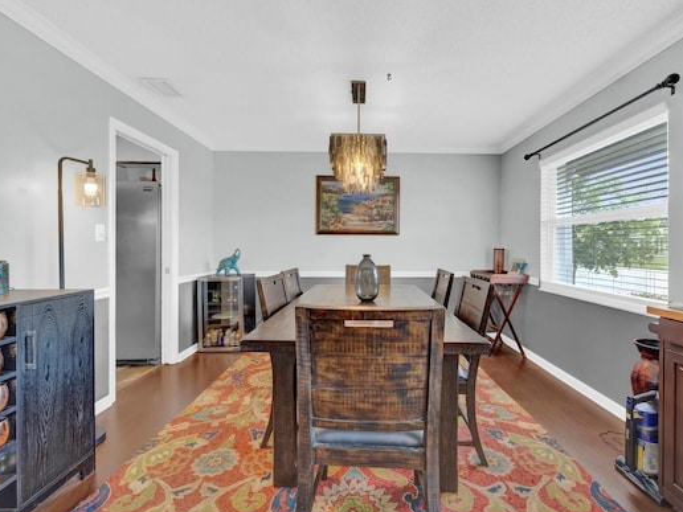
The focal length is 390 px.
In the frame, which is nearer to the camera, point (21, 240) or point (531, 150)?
point (21, 240)

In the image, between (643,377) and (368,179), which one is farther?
(368,179)

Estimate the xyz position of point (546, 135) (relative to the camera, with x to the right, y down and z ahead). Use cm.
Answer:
(207, -121, 377)

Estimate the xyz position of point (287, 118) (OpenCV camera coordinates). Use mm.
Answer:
(-530, -1395, 3969)

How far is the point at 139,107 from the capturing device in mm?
3462

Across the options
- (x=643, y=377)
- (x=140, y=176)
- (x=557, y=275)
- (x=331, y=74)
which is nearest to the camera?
(x=643, y=377)

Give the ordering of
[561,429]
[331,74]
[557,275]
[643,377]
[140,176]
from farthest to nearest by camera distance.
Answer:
[140,176] → [557,275] → [331,74] → [561,429] → [643,377]

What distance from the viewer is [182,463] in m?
2.18

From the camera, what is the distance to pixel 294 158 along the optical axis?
16.8 ft

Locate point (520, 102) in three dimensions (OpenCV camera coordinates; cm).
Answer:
(163, -138, 340)

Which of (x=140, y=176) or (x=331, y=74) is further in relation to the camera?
(x=140, y=176)

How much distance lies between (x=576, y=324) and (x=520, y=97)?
2032 mm

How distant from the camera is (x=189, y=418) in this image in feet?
9.04

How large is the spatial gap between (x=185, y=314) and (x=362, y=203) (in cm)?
248

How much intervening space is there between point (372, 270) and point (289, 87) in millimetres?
1792

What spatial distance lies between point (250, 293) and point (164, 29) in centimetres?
316

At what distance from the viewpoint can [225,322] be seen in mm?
4647

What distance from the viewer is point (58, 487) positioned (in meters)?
1.90

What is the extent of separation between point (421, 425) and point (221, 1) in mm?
2288

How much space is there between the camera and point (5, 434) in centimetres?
165

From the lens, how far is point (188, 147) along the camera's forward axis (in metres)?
4.45

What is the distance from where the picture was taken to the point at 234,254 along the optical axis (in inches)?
190

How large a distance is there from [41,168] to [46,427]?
59.0 inches
